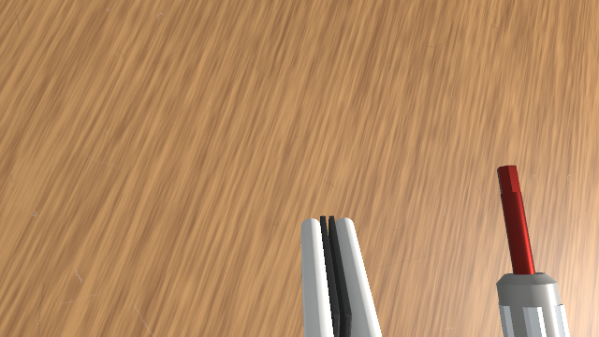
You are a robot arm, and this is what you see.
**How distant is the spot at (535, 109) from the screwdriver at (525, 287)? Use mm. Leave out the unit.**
80

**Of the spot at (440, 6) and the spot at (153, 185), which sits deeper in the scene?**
spot at (440, 6)

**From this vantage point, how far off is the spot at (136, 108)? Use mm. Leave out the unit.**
136

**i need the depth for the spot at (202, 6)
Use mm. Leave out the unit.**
150

